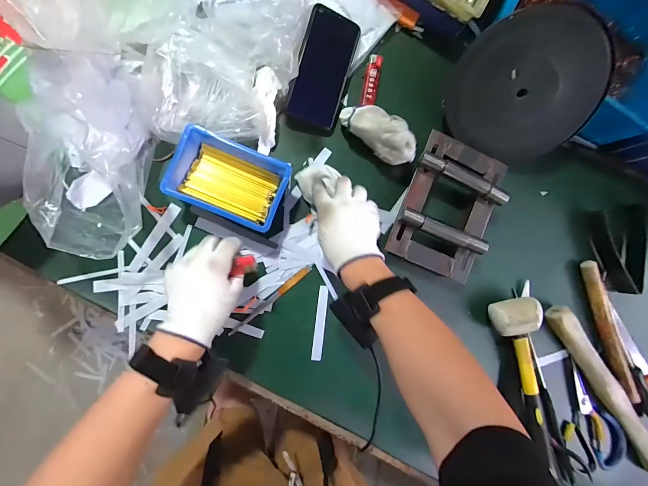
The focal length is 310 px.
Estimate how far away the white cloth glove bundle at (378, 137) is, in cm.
43.9
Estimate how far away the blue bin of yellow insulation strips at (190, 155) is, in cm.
42.1
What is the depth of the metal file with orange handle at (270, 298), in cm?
44.6
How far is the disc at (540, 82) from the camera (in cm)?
42.3
